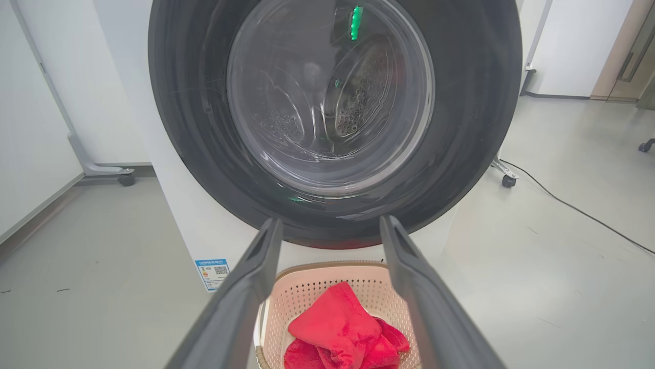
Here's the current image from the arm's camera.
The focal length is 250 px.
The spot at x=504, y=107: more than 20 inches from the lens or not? no
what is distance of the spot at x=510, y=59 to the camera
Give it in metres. approximately 0.278 metres
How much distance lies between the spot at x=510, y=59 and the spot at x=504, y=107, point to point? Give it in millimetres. approximately 54 millimetres
